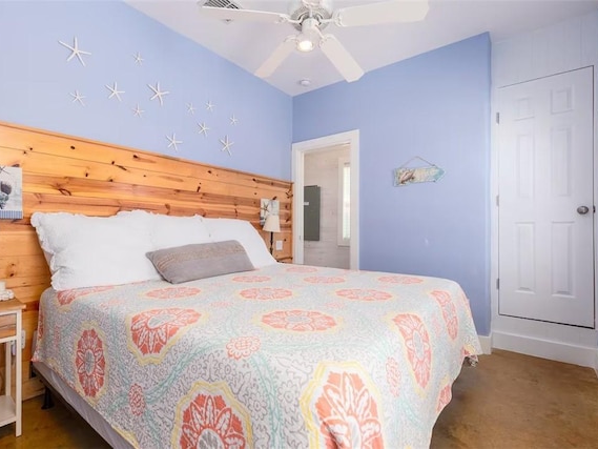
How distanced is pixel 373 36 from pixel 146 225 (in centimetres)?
232

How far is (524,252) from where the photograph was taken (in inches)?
101

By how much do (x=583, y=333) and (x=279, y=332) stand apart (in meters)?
2.63

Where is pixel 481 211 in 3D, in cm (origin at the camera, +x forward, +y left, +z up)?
(259, -151, 10)

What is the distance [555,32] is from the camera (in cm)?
246

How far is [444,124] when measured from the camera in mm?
2770

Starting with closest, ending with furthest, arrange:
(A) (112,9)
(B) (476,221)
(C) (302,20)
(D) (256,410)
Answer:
1. (D) (256,410)
2. (C) (302,20)
3. (A) (112,9)
4. (B) (476,221)

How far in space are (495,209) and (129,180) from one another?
2937 millimetres

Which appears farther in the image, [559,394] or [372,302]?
[559,394]

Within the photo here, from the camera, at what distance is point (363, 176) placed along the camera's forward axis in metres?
3.23

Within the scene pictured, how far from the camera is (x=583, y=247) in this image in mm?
2341

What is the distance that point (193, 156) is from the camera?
2681 mm

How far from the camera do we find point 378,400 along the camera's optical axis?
77 cm

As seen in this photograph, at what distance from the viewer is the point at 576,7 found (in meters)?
2.27

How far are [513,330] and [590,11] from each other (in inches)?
97.6

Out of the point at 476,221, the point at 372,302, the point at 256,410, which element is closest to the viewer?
the point at 256,410

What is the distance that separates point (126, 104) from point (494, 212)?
119 inches

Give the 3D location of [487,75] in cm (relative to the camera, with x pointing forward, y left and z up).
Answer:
(258, -155, 123)

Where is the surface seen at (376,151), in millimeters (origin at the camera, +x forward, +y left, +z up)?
(3149, -783, 734)

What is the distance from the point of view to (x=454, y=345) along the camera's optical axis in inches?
58.8

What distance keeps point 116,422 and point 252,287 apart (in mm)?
763

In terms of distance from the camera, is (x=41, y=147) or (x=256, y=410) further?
(x=41, y=147)

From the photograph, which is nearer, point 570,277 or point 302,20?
point 302,20
